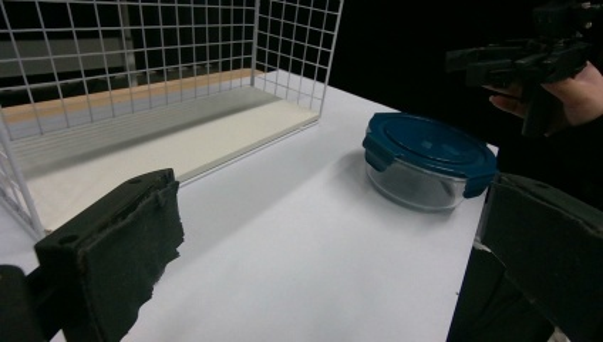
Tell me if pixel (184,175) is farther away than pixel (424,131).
nope
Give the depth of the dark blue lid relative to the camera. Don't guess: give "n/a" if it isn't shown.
36.8 cm
